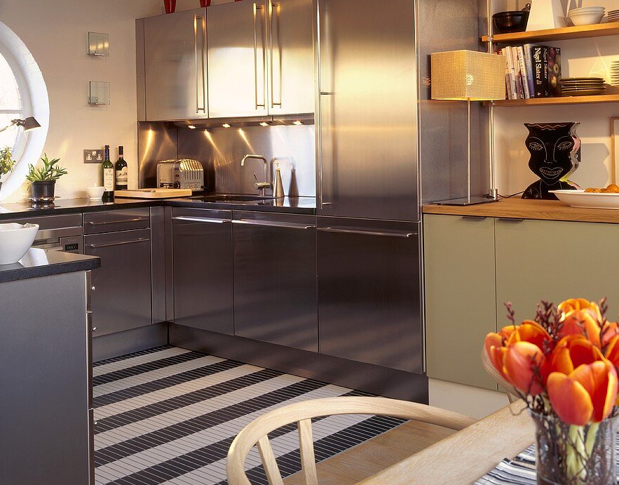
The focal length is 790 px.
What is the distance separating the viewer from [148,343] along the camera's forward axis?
5.23 metres

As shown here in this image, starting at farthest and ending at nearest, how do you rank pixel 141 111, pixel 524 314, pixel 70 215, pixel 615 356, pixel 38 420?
pixel 141 111, pixel 70 215, pixel 524 314, pixel 38 420, pixel 615 356

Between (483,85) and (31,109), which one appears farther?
(31,109)

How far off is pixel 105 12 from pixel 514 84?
2.96 metres

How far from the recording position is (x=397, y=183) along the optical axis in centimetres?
392

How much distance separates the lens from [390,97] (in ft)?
12.8

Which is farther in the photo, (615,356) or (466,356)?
(466,356)

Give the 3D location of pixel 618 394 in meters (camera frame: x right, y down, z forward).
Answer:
(0.31, 0.15, 0.81)

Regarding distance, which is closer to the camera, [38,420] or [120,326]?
[38,420]

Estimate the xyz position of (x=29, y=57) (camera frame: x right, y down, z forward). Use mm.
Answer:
(-1823, -1198, 5116)

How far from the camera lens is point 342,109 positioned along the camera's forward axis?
162 inches

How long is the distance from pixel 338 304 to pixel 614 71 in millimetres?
1770

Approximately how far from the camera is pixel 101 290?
4.79 meters

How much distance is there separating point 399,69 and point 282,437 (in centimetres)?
182

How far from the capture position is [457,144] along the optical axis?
411cm

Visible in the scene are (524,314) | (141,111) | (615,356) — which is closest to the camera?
(615,356)

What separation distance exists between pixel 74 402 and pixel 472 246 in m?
1.96

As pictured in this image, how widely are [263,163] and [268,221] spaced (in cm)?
88

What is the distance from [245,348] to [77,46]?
2347 millimetres

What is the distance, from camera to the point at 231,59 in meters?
5.00

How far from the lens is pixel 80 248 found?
4.66 meters

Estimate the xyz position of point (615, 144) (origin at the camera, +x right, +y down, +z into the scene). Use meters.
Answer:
(1.52, -0.49, 3.95)

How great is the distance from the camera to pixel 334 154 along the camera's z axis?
13.7 ft
